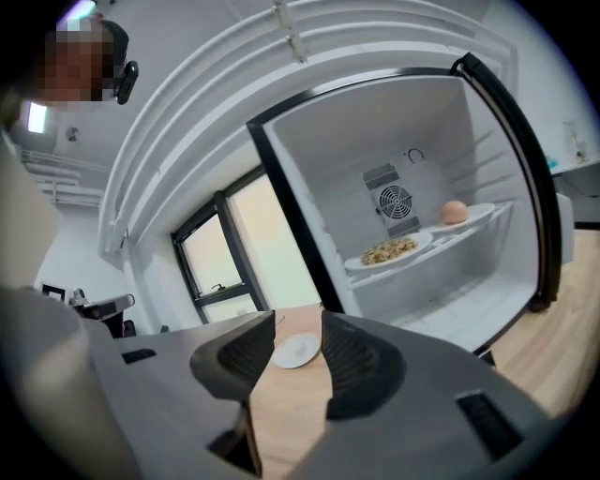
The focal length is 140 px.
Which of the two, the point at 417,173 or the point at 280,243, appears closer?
the point at 417,173

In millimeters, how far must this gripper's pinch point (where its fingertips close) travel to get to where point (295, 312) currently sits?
623

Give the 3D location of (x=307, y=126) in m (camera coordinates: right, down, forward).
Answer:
(0.012, -0.164, 0.166)

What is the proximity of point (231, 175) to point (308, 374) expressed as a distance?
128.5 cm

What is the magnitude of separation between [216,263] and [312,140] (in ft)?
4.617

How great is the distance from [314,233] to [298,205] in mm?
34

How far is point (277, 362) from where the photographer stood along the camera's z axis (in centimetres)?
33.6

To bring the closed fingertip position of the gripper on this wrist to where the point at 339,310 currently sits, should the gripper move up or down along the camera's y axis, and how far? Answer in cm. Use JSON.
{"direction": "down", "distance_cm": 2.2}

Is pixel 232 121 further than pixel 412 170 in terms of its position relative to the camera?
Yes

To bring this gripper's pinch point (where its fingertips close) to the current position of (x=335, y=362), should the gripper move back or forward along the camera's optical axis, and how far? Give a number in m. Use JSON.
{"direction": "back", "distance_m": 0.027}

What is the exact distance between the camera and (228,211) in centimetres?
114.9

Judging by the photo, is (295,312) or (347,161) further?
(295,312)

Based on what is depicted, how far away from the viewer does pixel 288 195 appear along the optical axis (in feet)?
0.489

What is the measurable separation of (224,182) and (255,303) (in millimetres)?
1052

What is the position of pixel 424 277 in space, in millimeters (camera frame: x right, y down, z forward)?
(319, 88, 289)

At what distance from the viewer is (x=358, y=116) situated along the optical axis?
0.170 m

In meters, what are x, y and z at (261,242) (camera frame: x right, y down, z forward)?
(-0.316, -0.002, 1.139)

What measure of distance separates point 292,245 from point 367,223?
771 mm

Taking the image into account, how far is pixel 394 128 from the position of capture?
213 mm

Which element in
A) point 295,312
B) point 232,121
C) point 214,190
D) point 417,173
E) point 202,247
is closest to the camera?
point 417,173

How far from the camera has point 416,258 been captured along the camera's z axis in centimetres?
15.1

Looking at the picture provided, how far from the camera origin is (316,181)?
0.336 meters

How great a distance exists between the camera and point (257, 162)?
1.011 m

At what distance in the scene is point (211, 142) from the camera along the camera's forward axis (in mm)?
827

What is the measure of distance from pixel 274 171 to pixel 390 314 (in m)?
0.392

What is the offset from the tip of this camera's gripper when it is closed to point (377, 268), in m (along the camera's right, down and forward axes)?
(0.109, -0.019, 0.064)

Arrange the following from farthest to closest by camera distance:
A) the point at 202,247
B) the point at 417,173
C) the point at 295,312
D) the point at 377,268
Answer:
1. the point at 202,247
2. the point at 295,312
3. the point at 417,173
4. the point at 377,268
